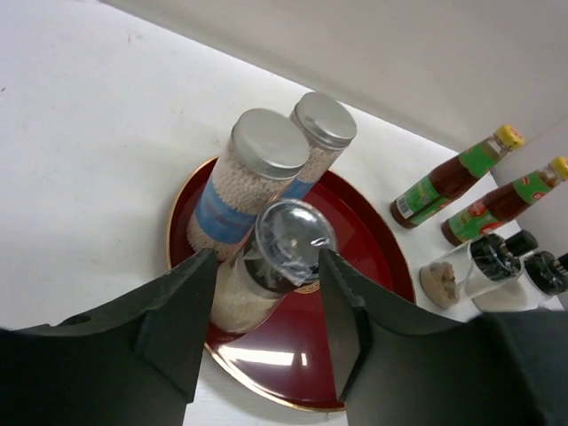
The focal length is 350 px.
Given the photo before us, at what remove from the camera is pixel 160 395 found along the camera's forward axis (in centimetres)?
8.1

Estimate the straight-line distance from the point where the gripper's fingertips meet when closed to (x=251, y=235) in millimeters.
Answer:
82

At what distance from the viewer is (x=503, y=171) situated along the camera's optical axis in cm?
85.5

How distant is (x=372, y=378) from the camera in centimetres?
5.8

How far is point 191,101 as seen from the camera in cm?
45.7

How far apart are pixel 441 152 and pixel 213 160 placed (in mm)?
568

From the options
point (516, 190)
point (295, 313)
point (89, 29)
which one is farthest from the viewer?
point (516, 190)

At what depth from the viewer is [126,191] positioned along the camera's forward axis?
343mm

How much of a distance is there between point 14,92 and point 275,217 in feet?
1.026

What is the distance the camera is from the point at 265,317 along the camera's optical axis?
293 millimetres

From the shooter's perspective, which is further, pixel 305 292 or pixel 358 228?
pixel 358 228

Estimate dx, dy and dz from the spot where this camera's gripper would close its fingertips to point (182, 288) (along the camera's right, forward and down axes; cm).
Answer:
(-2.2, -5.1, 0.4)

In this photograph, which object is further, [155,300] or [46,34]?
[46,34]

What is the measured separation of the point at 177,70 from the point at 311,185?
28.2 centimetres

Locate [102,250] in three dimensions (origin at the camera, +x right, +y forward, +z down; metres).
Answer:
(-0.153, 0.301, 0.029)

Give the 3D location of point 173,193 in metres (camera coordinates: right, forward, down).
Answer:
(-0.110, 0.367, -0.026)

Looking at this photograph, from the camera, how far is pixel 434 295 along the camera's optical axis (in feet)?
1.517

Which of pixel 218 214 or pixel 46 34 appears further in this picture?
pixel 46 34

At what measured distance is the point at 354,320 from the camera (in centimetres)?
7.3

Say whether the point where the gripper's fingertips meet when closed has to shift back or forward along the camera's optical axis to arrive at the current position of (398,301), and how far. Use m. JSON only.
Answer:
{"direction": "back", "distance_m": 0.062}

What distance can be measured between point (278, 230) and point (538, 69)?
0.701 m

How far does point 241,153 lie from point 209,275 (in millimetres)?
123

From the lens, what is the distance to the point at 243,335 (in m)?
0.318

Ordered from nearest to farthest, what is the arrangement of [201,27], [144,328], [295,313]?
[144,328]
[295,313]
[201,27]

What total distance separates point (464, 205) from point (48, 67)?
69.2 cm

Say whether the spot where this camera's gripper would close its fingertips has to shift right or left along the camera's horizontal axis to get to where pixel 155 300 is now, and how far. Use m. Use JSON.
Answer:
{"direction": "left", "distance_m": 0.026}

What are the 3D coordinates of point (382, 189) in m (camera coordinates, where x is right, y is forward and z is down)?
(0.169, 0.558, -0.046)
